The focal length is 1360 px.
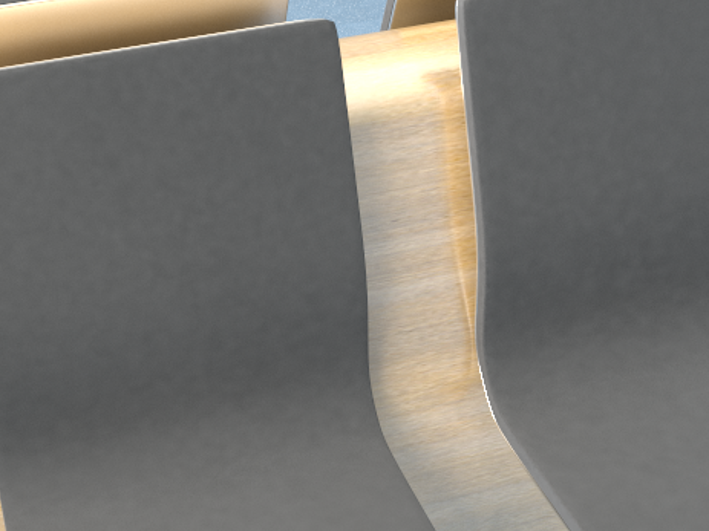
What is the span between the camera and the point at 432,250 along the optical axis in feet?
5.93

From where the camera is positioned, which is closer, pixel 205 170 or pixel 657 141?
pixel 205 170

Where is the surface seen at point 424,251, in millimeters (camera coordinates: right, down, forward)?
(93, -19, 1808)

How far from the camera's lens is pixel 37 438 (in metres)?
1.67

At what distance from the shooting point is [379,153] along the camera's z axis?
1.75 meters

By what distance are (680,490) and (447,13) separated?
2.41 ft

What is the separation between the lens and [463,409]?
1.89 meters

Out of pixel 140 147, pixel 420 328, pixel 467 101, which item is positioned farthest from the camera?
pixel 420 328

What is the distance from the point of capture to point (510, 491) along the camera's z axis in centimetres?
196

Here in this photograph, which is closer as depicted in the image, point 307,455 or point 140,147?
point 140,147

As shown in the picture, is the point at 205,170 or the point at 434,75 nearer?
the point at 205,170

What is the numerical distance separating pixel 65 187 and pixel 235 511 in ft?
1.48

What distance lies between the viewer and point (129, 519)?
5.47 ft

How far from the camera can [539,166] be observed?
1744mm

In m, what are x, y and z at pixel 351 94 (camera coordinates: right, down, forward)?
(0.00, -0.22, 1.73)

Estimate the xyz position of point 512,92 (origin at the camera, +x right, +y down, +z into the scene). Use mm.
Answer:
(197, -217, 1706)

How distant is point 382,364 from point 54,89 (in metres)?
0.59

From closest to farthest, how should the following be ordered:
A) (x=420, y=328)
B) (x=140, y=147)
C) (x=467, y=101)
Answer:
(x=140, y=147)
(x=467, y=101)
(x=420, y=328)

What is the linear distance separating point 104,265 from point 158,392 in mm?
192

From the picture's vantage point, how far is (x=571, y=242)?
1.79m

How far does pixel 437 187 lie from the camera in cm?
179

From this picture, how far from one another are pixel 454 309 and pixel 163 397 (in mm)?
414

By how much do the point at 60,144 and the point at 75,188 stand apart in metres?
0.06
